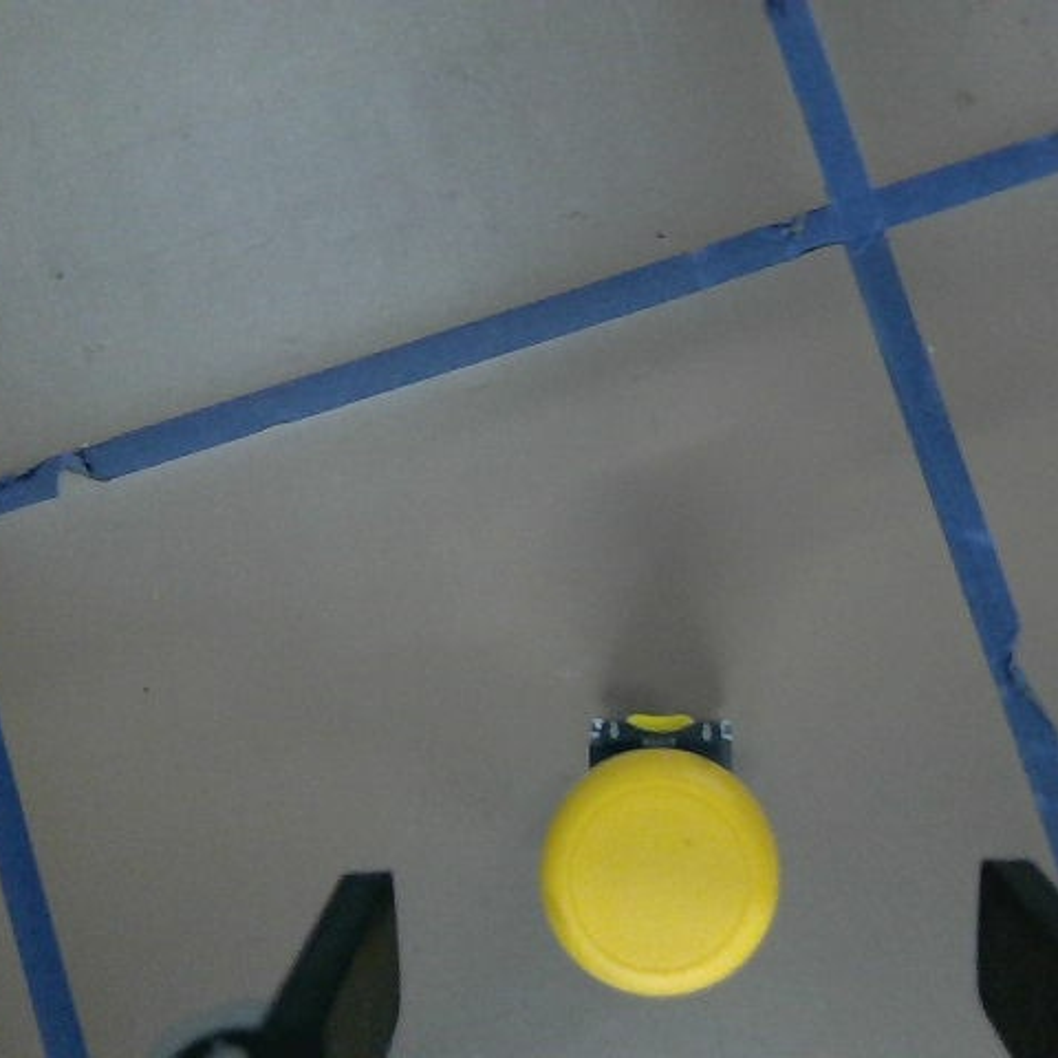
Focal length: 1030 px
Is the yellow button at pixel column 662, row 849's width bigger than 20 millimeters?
Yes
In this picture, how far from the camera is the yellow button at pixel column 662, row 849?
Roughly 0.176 meters
